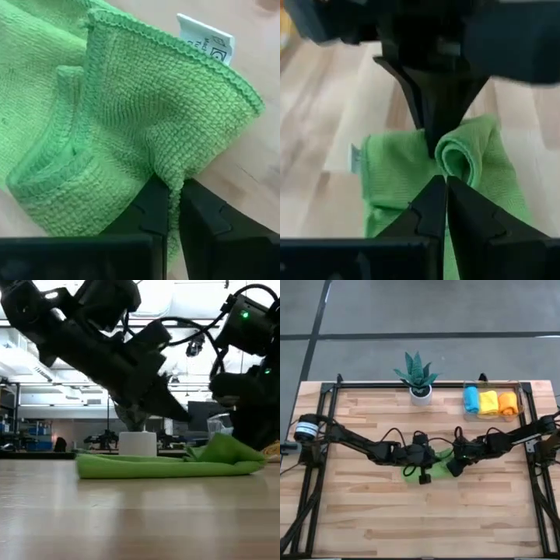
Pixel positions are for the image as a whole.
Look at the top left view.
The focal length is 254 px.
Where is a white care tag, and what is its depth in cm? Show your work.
Position in the image: (204, 38)
Endpoints: (179, 29), (233, 52)
Apparent size = √((233 - 179)² + (52 - 29)²) = 59 px
Actual size ≈ 2.3 cm
Distance = focal length × actual size / apparent size = 254 × 2.3 / 59 = 9.9 cm
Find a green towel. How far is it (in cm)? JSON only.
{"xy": [100, 116], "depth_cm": 11.1}
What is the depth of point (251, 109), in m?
0.093
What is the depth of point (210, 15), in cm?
11.4
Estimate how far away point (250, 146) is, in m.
0.108
